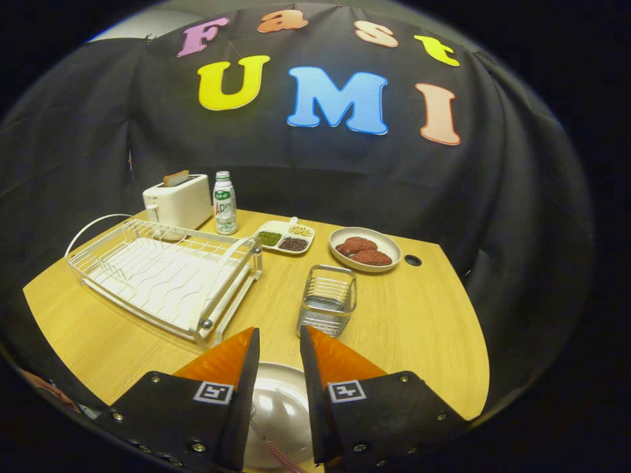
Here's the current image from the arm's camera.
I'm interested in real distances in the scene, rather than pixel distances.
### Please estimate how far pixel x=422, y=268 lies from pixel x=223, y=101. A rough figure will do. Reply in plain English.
I get 902 mm.

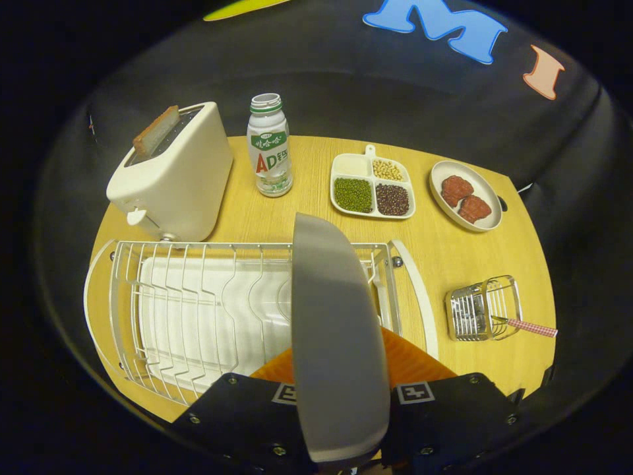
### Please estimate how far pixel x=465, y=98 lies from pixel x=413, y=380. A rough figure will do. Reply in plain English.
I get 620 mm.

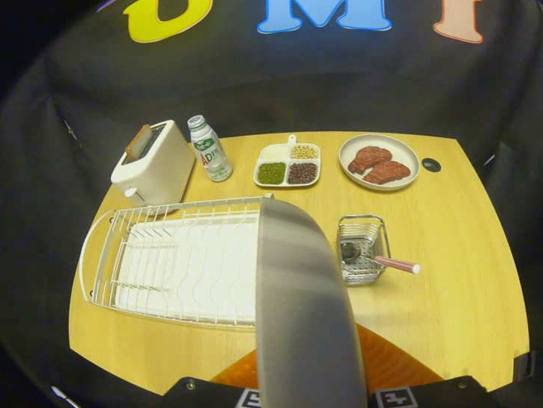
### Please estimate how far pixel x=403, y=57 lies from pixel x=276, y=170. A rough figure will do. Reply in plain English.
I get 498 mm.

